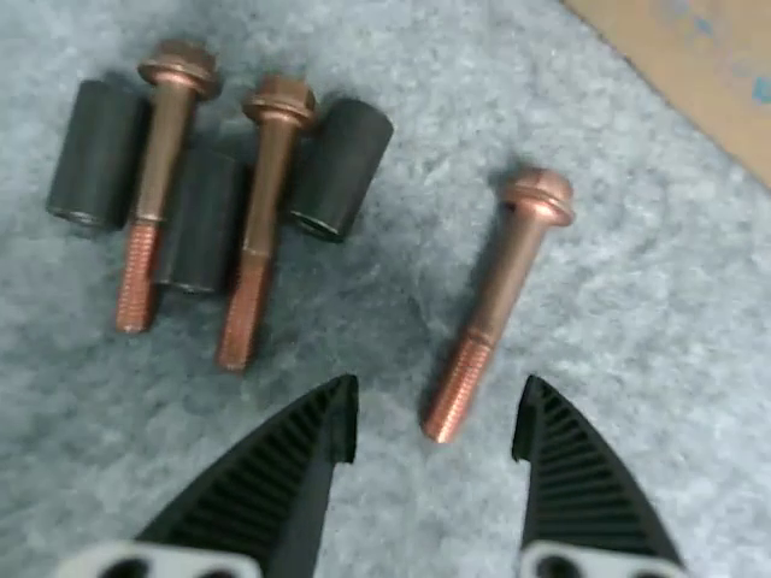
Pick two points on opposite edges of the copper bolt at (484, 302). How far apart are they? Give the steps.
Physical size ≈ 6.1 cm
Opposite edges: (438, 388), (555, 173)
Apparent size = √((555 - 438)² + (388 - 173)²) = 245 px
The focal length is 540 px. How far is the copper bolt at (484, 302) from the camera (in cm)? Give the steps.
Distance = focal length · physical size / apparent size = 540 · 6.1 / 245 = 13.4 cm
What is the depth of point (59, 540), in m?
0.130
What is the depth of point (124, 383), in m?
0.136
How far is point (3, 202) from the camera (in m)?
0.140
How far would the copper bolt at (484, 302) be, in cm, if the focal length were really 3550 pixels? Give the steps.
Distance = focal length · physical size / apparent size = 3550 · 6.1 / 245 = 88.4 cm
